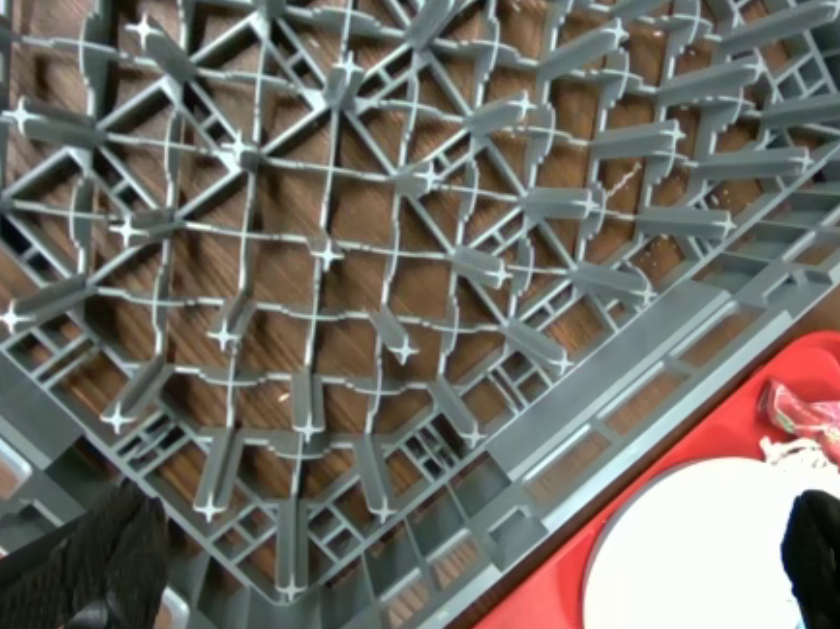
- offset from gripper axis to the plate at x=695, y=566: right 15.6 cm, down 28.7 cm
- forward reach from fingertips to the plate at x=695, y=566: 24.4 cm
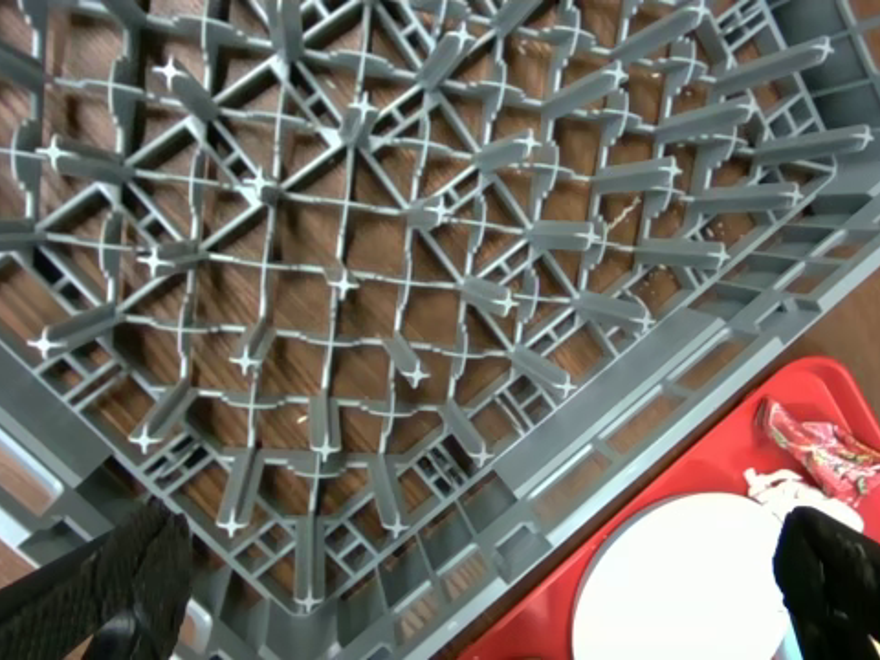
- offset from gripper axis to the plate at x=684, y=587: right 15.0 cm, down 29.3 cm
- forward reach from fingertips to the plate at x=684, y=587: 24.1 cm
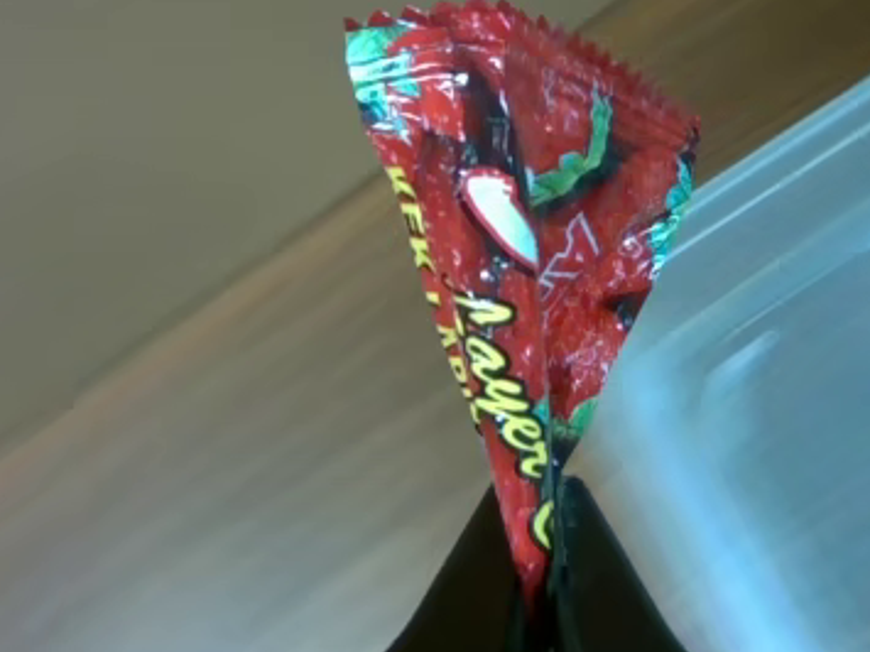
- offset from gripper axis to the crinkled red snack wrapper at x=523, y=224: left 0.1 cm, up 4.3 cm
